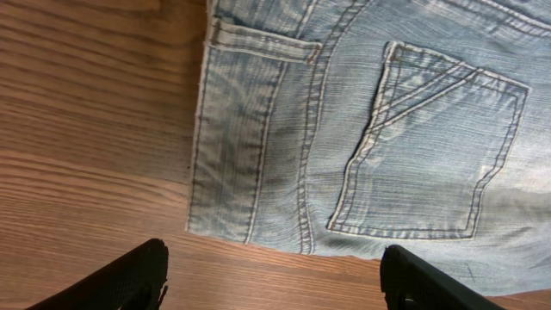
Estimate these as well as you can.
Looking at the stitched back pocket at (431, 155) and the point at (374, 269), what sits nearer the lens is the stitched back pocket at (431, 155).
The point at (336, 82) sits 6.6 in from the camera.
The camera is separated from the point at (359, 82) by 6.6 in.
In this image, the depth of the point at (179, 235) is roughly 9.3 in.
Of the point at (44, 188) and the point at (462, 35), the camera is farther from the point at (44, 188).
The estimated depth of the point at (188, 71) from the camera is 6.8 in.
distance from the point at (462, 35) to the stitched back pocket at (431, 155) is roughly 3.1 in
